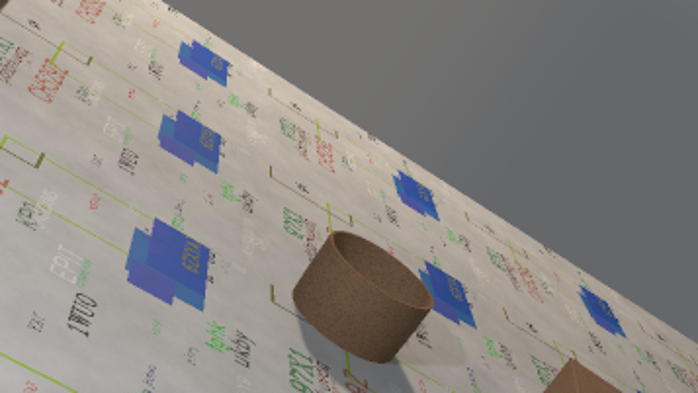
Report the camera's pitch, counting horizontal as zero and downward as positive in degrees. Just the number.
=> 15
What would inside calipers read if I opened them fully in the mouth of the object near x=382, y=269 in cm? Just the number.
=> 10.1
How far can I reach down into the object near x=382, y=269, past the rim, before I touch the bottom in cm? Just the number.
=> 5.7
